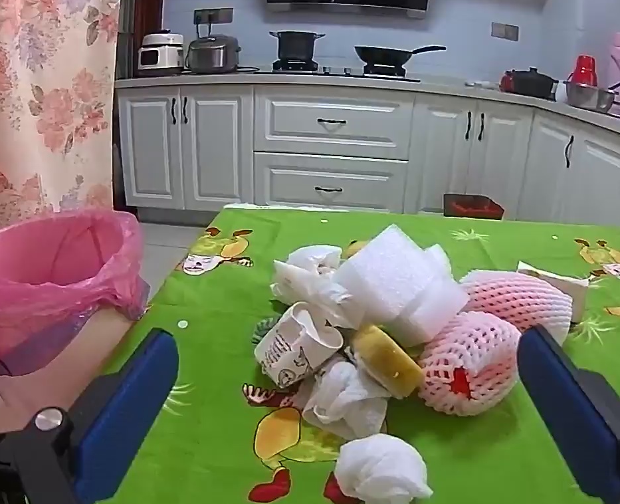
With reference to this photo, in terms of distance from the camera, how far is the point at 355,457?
0.775 ft

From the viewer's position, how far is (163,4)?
7.043 ft

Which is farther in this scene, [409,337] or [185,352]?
[185,352]

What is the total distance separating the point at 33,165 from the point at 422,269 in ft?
1.895

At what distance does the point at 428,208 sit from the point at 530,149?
0.585 m

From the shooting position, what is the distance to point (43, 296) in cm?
28.4

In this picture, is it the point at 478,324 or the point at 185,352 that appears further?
the point at 185,352

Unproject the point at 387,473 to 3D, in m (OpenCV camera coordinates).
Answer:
(0.041, 0.129, 0.210)

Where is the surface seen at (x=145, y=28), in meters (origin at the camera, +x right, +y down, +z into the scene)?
(-1.051, -1.338, 2.106)

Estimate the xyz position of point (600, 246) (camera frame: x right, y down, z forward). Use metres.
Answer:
(0.498, 0.000, 0.580)

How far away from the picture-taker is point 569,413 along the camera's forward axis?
77mm

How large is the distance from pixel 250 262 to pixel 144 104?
67.87 inches

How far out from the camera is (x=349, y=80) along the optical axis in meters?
1.705

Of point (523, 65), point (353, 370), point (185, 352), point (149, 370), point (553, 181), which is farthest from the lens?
point (523, 65)

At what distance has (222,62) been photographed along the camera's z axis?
1964 millimetres

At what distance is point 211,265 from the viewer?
526 millimetres

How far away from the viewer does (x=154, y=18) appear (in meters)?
2.140

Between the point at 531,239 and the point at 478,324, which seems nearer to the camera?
the point at 478,324

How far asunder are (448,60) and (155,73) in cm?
165.0

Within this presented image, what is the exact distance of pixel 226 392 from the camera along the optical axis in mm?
331

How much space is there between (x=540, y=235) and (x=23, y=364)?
74.0cm

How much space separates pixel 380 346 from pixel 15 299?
11.65 inches

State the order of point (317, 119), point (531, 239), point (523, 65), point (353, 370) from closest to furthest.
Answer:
point (353, 370) < point (531, 239) < point (317, 119) < point (523, 65)
